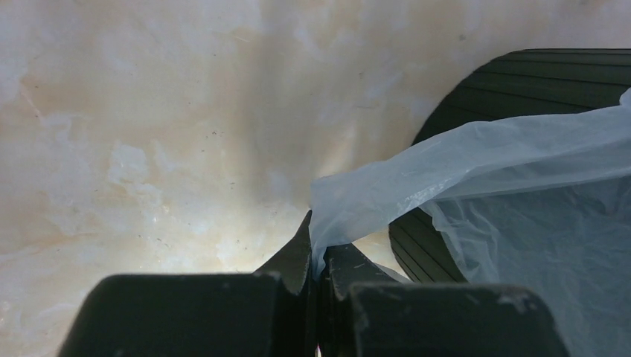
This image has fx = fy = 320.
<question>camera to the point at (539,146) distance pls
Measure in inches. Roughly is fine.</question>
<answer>~5 inches.</answer>
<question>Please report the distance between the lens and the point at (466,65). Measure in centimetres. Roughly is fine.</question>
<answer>~18 centimetres.</answer>
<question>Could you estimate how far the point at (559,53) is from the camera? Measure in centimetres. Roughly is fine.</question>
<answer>~16 centimetres.</answer>
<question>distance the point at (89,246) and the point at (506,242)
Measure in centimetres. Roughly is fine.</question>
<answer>~19 centimetres.</answer>
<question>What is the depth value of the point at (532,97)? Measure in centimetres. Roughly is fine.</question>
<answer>~15 centimetres.</answer>
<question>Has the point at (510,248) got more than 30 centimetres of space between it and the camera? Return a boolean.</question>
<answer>False</answer>
